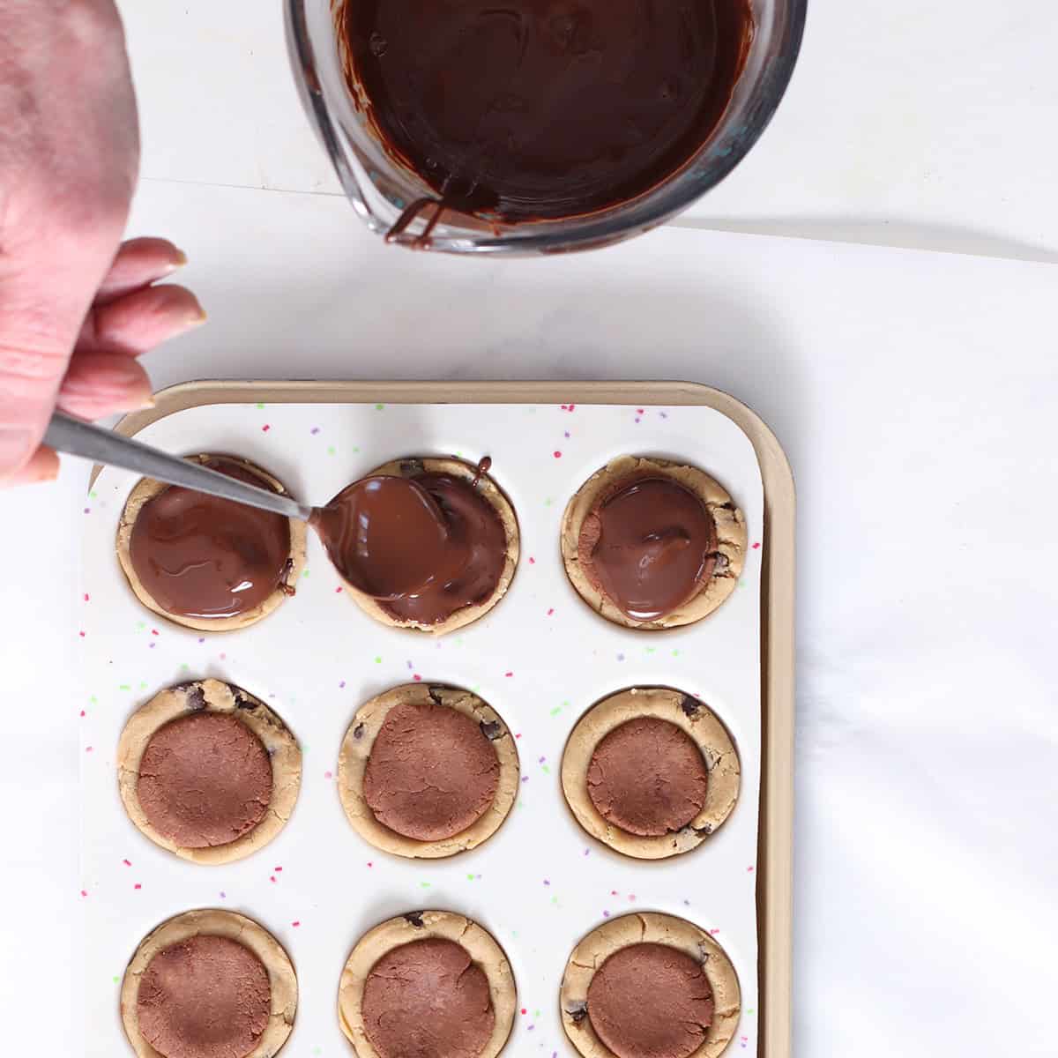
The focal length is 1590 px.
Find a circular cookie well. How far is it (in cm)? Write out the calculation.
Pixel: (711, 502)
Edge pixels: (562, 515), (742, 560)
Apparent size = √((742 − 562)² + (560 − 515)²) = 186 px
Real size ≈ 5.2 cm
Distance = focal length × real size / apparent size = 1590 × 5.2 / 186 = 44.5 cm
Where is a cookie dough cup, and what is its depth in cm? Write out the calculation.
Pixel: (210, 622)
Edge pixels: (118, 527), (301, 573)
Apparent size = √((301 − 118)² + (573 − 527)²) = 189 px
Real size ≈ 5.2 cm
Distance = focal length × real size / apparent size = 1590 × 5.2 / 189 = 43.7 cm
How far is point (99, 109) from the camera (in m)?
0.358
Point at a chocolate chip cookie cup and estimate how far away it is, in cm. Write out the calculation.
Pixel: (210, 550)
Edge pixels: (118, 533), (302, 567)
Apparent size = √((302 − 118)² + (567 − 533)²) = 187 px
Real size ≈ 5.1 cm
Distance = focal length × real size / apparent size = 1590 × 5.1 / 187 = 43.4 cm
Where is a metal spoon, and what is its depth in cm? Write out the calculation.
Pixel: (160, 465)
Edge pixels: (48, 427), (311, 515)
Apparent size = √((311 − 48)² + (515 − 427)²) = 277 px
Real size ≈ 6.4 cm
Distance = focal length × real size / apparent size = 1590 × 6.4 / 277 = 36.7 cm
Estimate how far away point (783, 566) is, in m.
0.449
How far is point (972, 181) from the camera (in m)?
0.459
